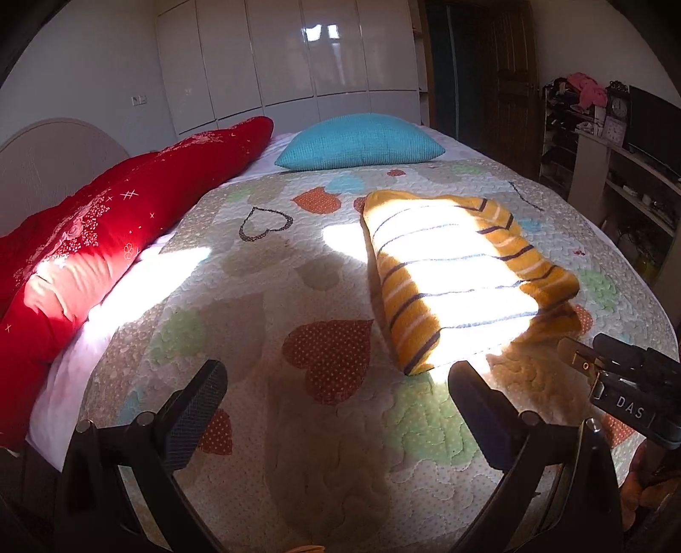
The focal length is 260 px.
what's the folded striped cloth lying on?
It's lying on a bed with a quilted, heart-patterned cover.
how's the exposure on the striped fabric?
Partly blown out by direct sunlight
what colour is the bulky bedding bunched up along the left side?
It's red with some white patterning.
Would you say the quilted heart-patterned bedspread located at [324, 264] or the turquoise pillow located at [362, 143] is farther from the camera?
turquoise pillow
